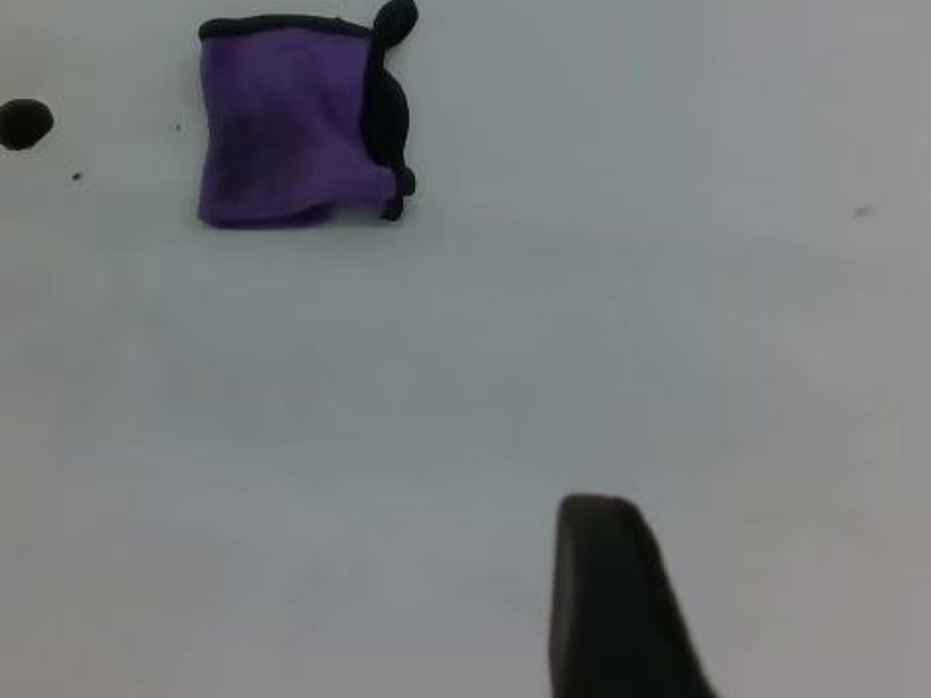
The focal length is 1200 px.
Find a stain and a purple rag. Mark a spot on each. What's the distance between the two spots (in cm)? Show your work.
Stain: at (20, 121), depth: about 60.3 cm
Purple rag: at (305, 105), depth: about 57.6 cm
Gap in the image plane: about 14.3 cm
Depth gap = 60.3 - 57.6 = 2.7 cm
Total distance = sqrt(gap in the image plane^2 + depth gap^2) = sqrt(14.3^2 + 2.7^2) = 14.6 cm
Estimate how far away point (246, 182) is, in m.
0.565
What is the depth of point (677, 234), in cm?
54.6
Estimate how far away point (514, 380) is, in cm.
51.4
